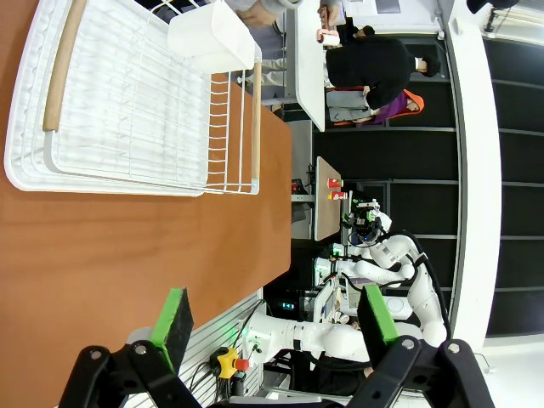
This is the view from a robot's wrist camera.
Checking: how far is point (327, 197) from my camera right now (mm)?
The camera is 2379 mm from point (327, 197).

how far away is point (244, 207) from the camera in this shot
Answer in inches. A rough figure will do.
I'd estimate 33 in.

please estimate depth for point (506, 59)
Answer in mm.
About 3513 mm.

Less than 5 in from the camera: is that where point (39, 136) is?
no

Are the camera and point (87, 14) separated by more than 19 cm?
yes

